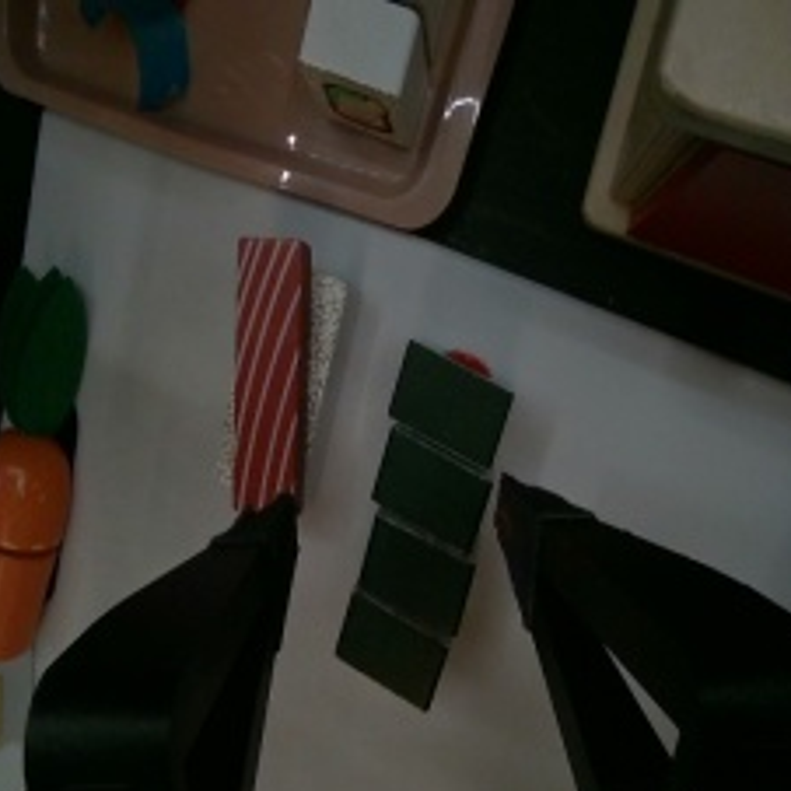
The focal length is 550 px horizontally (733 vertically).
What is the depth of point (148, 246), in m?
0.25
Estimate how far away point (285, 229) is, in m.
0.23
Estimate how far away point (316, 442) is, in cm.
23.6
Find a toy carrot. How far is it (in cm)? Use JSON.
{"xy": [12, 547], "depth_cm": 24.2}
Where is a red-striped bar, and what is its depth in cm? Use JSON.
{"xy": [271, 369], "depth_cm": 20.3}
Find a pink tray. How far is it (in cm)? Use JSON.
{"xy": [236, 159], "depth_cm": 22.9}
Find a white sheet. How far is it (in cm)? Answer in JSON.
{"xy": [131, 477], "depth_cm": 25.9}
